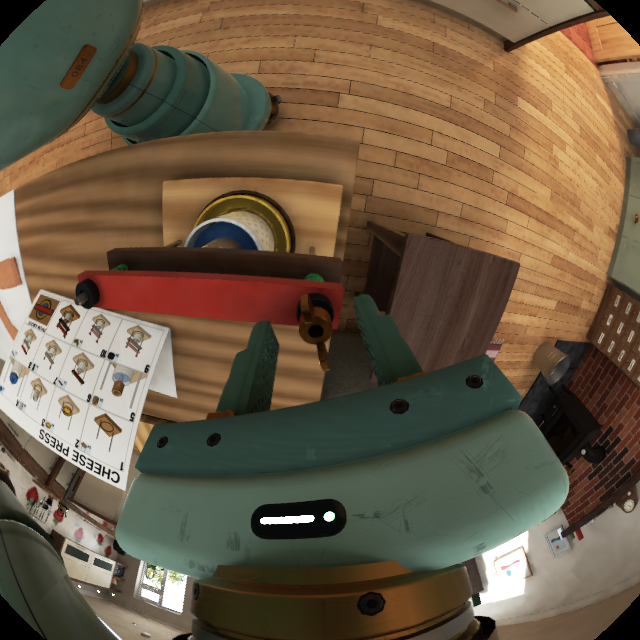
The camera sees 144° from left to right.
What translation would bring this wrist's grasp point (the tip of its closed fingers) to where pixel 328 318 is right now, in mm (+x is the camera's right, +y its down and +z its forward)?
(8, -2, -8)

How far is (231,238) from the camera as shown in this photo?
245mm

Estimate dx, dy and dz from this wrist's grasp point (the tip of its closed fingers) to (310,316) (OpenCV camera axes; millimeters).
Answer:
(-1, -3, -27)

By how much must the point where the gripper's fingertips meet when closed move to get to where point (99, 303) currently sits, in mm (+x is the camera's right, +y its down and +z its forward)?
(-182, -15, 4)

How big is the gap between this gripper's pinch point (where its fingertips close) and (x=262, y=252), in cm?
9.3

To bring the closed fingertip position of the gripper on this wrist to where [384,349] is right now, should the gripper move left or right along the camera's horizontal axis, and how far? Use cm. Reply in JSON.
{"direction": "right", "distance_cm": 2.8}

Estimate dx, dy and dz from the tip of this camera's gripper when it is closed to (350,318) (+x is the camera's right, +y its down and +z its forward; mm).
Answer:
(161, -9, 1157)

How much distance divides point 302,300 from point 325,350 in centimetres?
3.6

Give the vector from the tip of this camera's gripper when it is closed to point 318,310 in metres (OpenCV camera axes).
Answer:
(0.003, -0.007, -0.007)

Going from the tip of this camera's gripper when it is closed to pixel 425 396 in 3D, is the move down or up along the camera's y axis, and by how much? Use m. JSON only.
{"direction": "down", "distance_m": 0.017}

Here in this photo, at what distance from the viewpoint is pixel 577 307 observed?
4.406 feet

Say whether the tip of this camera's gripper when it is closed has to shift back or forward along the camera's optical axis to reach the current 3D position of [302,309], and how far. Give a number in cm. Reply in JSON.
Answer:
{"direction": "back", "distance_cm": 2.8}

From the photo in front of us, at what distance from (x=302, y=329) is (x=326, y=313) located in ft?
0.057

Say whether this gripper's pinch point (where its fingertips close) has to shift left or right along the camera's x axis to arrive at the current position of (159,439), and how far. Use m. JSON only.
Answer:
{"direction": "left", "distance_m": 0.048}

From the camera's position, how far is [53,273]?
33.6 centimetres

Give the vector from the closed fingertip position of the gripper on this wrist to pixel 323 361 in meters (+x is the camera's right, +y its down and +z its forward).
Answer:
(0.005, 0.022, -0.013)

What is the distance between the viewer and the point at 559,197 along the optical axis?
952mm

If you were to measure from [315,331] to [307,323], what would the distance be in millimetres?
25

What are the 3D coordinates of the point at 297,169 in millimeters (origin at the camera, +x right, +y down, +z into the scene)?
(-31, -206, 305)

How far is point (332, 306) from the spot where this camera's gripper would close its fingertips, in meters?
0.018
